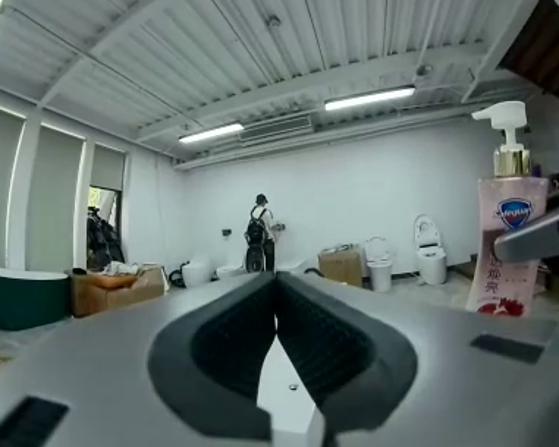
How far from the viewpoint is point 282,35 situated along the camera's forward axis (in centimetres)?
159.9

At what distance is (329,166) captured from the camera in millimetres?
3677

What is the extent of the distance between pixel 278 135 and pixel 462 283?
3.428 meters

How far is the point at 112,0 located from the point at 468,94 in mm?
4234

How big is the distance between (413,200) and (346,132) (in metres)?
1.520

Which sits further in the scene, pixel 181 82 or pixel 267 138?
pixel 267 138

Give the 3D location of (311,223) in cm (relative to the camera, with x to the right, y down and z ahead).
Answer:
(54.3, 0.8, 377.9)

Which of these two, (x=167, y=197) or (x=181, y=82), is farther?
(x=167, y=197)

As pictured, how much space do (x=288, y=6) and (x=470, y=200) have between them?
3770mm

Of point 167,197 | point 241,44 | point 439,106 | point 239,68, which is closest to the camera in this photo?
point 241,44

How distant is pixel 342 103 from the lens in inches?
92.20

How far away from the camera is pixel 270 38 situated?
1.620 metres

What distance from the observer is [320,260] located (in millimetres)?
3064

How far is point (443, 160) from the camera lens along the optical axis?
3.088 metres

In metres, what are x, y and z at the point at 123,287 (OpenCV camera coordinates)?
(-1.682, 0.794, 2.193)

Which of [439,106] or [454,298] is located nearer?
[454,298]

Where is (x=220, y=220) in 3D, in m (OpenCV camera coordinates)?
(-1.145, -0.035, 4.309)

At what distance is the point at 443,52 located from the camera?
1.708 metres

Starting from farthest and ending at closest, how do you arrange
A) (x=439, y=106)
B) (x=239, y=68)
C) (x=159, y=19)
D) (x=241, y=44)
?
(x=439, y=106), (x=239, y=68), (x=241, y=44), (x=159, y=19)

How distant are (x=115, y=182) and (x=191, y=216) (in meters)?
1.686

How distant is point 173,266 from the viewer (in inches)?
163.64

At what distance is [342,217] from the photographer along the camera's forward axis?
362.8 centimetres

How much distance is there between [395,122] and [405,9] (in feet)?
6.022
